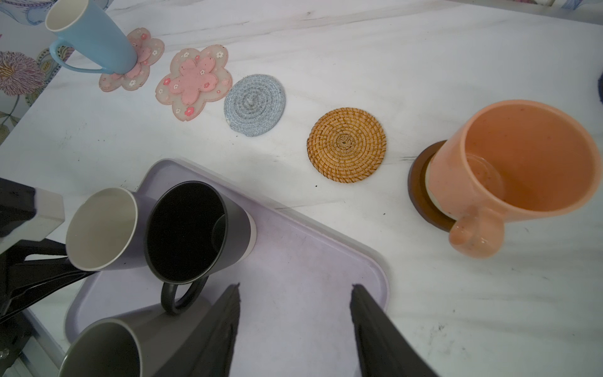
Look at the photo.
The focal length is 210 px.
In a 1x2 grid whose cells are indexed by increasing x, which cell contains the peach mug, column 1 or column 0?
Column 1

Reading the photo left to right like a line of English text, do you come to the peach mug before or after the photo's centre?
After

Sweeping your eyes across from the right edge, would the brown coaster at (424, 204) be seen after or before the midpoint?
Before

